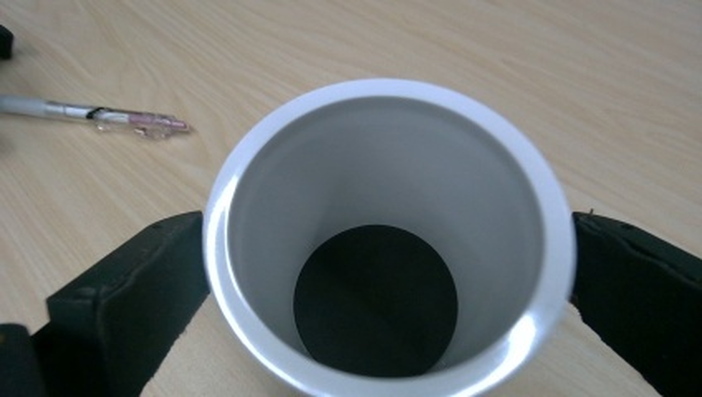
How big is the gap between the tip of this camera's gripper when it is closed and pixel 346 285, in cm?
3.3

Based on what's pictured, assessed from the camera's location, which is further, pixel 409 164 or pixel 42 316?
pixel 42 316

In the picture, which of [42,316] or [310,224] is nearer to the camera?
[310,224]

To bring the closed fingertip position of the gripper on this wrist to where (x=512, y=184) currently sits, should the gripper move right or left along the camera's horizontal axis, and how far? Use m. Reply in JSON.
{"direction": "right", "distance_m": 0.030}

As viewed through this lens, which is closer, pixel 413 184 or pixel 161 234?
pixel 161 234

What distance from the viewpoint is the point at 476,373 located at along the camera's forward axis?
6.0 cm

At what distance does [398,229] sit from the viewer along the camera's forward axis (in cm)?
14.1

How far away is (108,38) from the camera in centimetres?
27.7

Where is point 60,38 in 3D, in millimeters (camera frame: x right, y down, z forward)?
(-227, -125, 280)

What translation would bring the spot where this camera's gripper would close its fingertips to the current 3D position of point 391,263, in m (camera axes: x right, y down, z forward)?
(0.006, 0.018, 0.022)

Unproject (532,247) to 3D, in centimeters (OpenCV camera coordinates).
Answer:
(4.0, 1.1, 7.8)

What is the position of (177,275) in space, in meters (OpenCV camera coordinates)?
(-0.035, 0.016, 0.072)

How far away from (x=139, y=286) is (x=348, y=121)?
62mm

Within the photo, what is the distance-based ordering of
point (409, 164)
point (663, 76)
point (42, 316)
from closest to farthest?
point (409, 164) → point (42, 316) → point (663, 76)

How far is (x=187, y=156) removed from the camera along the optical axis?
21.6 centimetres

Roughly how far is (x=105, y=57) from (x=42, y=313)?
190 millimetres

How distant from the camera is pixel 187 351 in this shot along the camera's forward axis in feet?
0.528

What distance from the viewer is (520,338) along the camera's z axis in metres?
0.063

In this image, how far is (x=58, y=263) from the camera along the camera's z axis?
18.5cm

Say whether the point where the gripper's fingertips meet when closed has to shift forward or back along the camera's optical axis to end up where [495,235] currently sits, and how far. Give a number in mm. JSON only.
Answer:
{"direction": "back", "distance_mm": 18}

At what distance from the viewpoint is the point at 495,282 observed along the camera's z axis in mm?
94

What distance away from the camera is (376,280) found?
0.131 meters

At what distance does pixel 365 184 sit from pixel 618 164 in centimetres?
17.1

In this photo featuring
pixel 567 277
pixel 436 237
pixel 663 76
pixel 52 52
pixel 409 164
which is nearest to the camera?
pixel 567 277

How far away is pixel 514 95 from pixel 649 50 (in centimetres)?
11.2

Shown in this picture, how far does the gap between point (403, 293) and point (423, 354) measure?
2.1cm

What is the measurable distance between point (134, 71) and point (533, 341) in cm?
29.3
